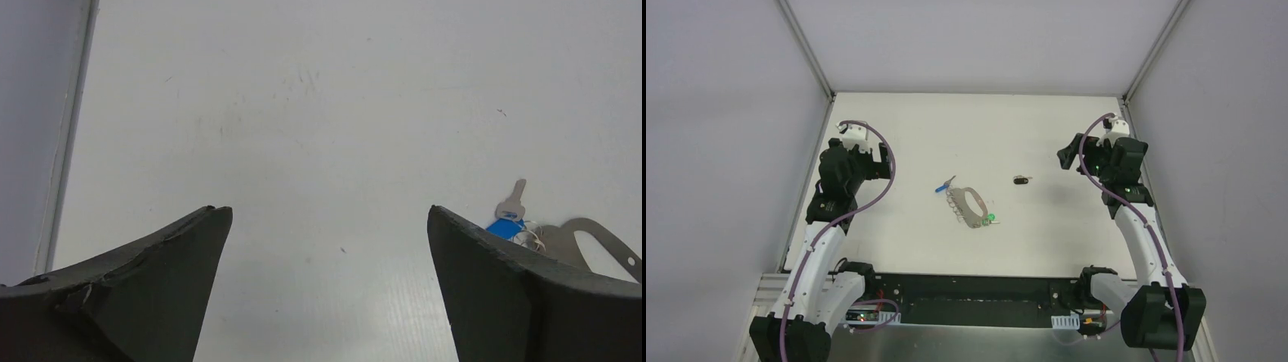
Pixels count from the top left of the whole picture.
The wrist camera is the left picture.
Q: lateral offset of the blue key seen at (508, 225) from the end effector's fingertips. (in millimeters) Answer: 179 mm to the right
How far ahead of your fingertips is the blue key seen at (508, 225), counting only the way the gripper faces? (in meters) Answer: 0.101 m
